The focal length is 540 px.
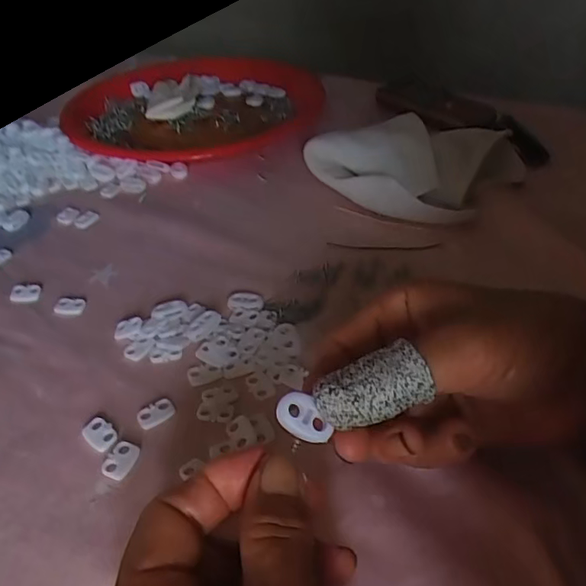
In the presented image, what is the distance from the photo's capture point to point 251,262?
1.196 ft

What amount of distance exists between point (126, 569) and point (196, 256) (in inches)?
9.43

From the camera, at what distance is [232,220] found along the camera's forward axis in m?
0.407

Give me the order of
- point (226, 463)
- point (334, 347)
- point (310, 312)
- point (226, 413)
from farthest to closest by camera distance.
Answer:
point (310, 312)
point (226, 413)
point (334, 347)
point (226, 463)

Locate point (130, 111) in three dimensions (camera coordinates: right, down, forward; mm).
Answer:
(-172, -192, 571)

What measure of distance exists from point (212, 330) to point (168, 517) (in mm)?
149

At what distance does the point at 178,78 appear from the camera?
59.5 cm

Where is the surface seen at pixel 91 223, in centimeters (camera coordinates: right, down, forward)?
(-15.3, -5.3, 40.9)

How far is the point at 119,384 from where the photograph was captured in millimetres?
291

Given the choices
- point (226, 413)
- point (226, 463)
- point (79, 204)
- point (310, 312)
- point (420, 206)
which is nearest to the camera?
point (226, 463)

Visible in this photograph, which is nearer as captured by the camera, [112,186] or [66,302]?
[66,302]

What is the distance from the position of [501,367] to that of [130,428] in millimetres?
178

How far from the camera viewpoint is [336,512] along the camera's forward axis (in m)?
0.228

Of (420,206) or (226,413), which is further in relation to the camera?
(420,206)

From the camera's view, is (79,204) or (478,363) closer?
(478,363)

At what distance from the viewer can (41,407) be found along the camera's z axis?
281 mm

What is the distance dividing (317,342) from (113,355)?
11.7 centimetres

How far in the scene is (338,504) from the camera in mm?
230

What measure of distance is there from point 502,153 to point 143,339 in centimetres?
29.9

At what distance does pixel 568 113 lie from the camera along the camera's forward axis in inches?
21.45

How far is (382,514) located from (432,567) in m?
0.027

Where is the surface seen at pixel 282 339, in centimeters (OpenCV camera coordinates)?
(-0.6, 2.6, 30.5)

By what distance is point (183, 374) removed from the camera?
293 mm
